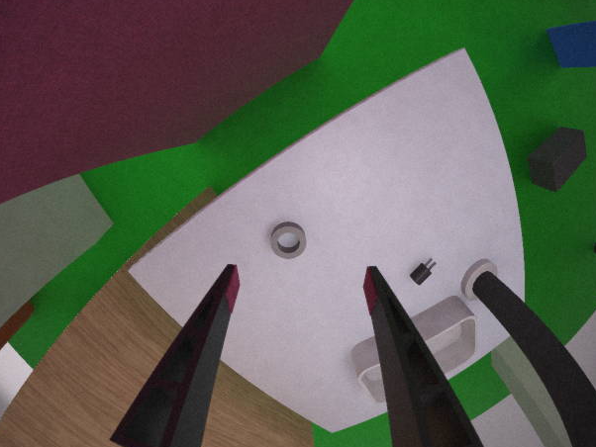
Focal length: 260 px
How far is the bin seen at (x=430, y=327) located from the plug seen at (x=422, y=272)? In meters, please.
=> 0.120 m.
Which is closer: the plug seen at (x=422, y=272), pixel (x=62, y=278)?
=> The plug seen at (x=422, y=272).
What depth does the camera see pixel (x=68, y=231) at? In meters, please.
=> 0.889 m.
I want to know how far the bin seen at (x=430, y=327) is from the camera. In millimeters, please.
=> 418 mm.
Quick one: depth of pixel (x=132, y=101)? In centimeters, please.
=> 33.1 cm.
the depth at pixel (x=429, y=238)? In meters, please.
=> 0.403 m.
